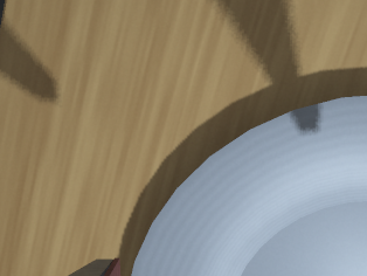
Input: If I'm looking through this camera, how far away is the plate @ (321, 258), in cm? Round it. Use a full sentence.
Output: The plate @ (321, 258) is at a depth of 20 cm.
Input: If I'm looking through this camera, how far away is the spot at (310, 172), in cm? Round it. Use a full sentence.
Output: The spot at (310, 172) is at a depth of 18 cm.
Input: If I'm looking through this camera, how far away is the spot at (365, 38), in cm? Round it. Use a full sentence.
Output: The spot at (365, 38) is at a depth of 18 cm.
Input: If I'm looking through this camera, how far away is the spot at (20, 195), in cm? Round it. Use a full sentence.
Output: The spot at (20, 195) is at a depth of 22 cm.
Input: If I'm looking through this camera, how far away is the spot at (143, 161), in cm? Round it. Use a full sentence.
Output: The spot at (143, 161) is at a depth of 21 cm.
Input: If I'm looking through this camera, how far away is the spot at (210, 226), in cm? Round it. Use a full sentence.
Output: The spot at (210, 226) is at a depth of 20 cm.
